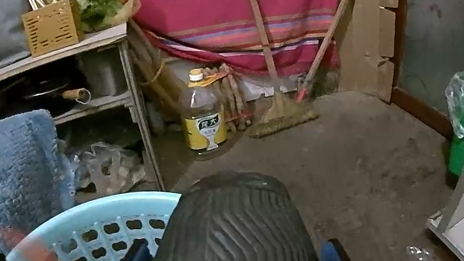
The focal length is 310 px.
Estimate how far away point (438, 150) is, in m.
1.081
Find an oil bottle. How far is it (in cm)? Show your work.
Pixel: (203, 120)
Opposite edges: (193, 69), (209, 153)
Span in the image = sqrt((209 - 193)^2 + (153 - 69)^2) = 86 px
Actual span: about 31.2 cm
Distance from the camera = focal length * actual span / span in the image = 310 * 31.2 / 86 = 112.5 cm
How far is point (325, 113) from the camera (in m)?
1.365
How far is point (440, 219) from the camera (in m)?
0.614
